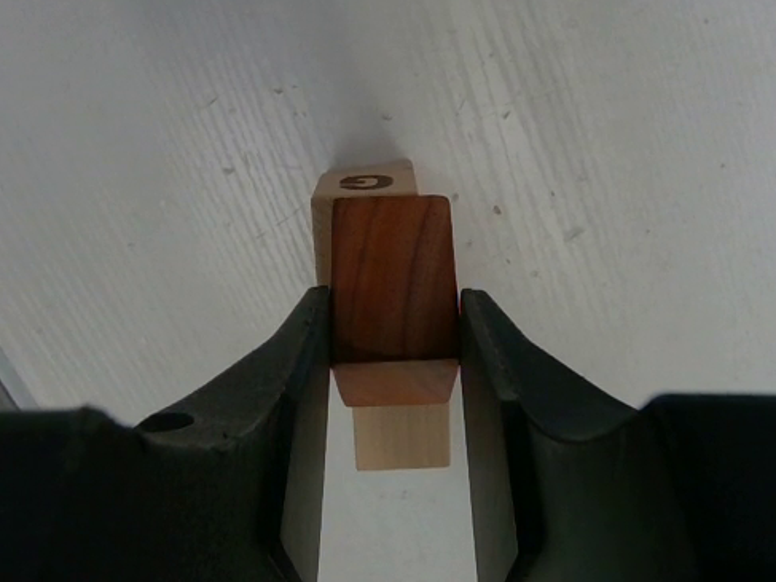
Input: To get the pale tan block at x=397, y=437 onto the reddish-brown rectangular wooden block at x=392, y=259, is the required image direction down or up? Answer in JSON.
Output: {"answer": "up"}
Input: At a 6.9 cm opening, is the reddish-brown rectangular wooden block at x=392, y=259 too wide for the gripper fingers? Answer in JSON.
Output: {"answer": false}
